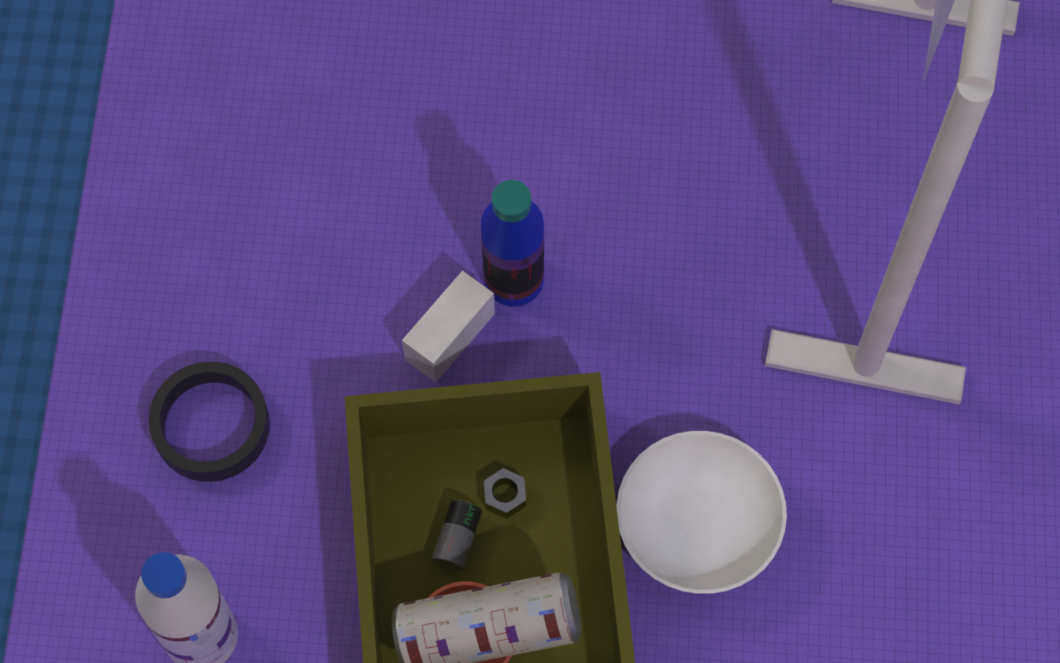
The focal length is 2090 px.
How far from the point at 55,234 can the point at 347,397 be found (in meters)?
1.18

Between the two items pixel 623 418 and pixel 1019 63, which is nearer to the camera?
pixel 623 418

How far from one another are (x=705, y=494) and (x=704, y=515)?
1.8 cm

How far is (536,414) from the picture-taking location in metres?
1.68

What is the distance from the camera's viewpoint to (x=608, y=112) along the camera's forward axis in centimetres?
180.1

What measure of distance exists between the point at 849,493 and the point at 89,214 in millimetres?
674

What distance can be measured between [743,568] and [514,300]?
290 millimetres

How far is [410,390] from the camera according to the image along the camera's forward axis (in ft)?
5.33

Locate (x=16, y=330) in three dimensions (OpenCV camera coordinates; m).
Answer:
(-0.649, -0.002, 2.645)

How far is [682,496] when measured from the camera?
5.466 feet

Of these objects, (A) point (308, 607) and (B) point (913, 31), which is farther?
(B) point (913, 31)

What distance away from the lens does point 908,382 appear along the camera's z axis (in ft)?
5.55

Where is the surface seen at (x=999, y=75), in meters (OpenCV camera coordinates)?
(0.407, -0.221, 1.813)

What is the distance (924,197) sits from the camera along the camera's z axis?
1.40m

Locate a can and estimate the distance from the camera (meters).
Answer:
[489,621], 1.532 meters

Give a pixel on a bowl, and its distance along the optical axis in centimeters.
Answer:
[701,512], 166.1 centimeters

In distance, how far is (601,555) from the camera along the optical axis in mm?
1649

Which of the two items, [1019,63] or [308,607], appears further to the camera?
[1019,63]

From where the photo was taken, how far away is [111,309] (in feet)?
5.69
